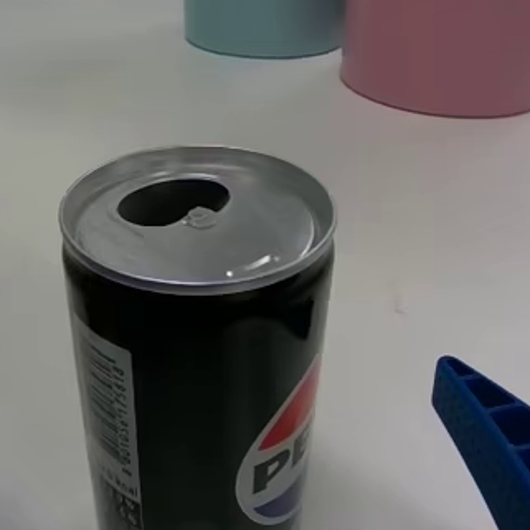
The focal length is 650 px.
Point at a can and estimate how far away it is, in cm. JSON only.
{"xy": [197, 317], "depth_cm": 10.4}
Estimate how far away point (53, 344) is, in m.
0.242
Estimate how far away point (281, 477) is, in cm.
13.2
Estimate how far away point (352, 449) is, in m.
0.197
